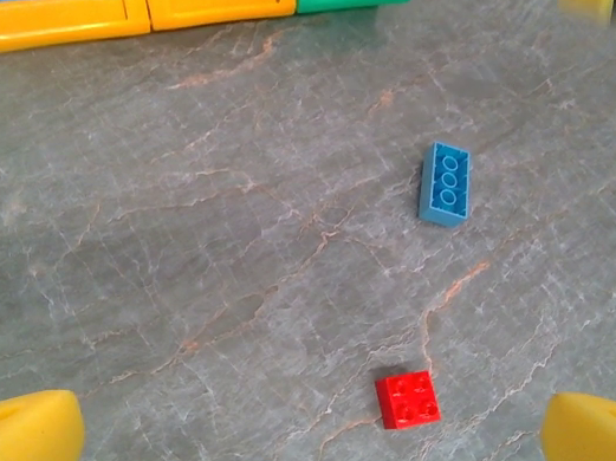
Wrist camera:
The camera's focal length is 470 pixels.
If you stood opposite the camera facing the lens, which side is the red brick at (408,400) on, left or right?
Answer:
Left.
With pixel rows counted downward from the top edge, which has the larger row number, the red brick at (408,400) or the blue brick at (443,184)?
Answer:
The red brick.
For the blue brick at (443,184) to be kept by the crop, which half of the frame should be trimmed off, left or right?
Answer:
Left.
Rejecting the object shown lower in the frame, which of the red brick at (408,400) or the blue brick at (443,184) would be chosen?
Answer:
The blue brick.
